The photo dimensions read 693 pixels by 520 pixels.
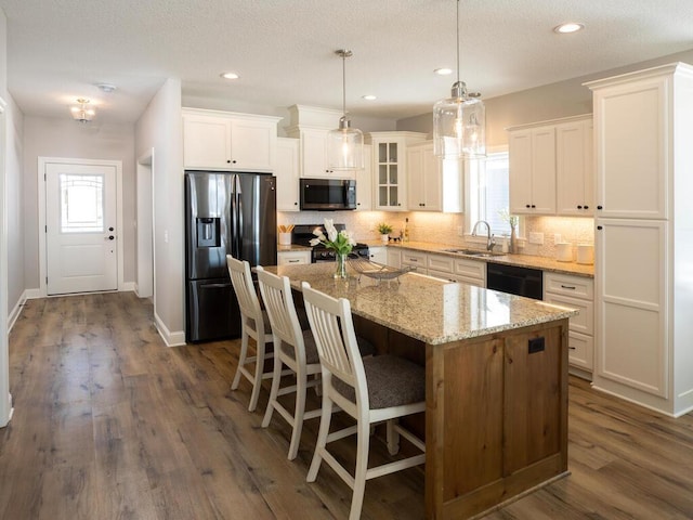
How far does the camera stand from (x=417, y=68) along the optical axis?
4480 mm

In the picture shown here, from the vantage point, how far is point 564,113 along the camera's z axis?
4.84 metres

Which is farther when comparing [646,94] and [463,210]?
[463,210]

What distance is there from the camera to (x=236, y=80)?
4.89 m

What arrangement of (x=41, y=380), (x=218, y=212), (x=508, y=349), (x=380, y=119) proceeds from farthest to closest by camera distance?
(x=380, y=119) → (x=218, y=212) → (x=41, y=380) → (x=508, y=349)

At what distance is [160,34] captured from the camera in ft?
11.8

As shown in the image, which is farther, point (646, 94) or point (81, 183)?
point (81, 183)

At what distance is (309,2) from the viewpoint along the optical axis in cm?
307

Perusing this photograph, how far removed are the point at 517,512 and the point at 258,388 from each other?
70.8 inches

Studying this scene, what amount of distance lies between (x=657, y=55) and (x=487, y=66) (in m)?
1.30

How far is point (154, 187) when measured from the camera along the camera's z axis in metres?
5.70

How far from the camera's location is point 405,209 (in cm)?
659

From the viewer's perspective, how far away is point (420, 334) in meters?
2.07

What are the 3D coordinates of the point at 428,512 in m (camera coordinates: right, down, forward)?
(0.35, 1.07, 2.18)

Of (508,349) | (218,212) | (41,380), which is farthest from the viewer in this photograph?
(218,212)

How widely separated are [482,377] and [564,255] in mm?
2716

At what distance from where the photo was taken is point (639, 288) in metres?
3.50

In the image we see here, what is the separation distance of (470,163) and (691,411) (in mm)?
3299

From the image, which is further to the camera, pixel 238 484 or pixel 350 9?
pixel 350 9

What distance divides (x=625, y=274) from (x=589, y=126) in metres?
1.34

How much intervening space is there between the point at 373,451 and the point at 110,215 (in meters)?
6.37

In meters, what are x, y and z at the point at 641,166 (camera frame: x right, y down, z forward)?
(1.97, -0.63, 3.44)

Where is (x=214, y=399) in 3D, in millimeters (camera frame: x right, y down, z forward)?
(-940, 994, 3676)
